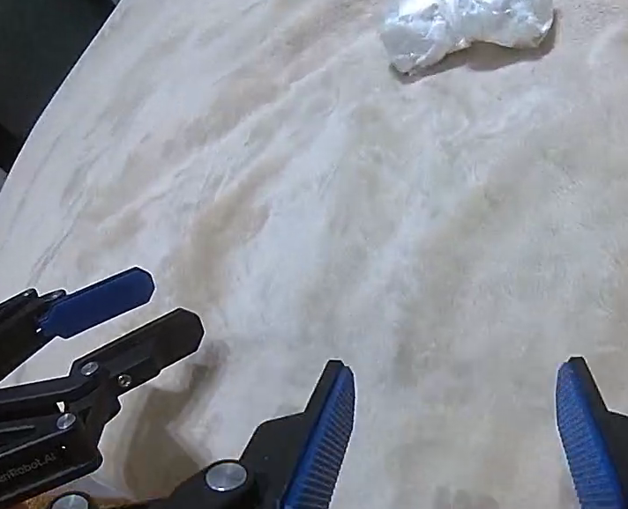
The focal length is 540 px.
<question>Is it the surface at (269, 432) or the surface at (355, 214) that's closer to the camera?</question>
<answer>surface at (269, 432)</answer>
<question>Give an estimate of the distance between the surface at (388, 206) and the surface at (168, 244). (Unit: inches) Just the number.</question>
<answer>6.2</answer>
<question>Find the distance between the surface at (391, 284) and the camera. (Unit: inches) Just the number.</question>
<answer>10.3</answer>
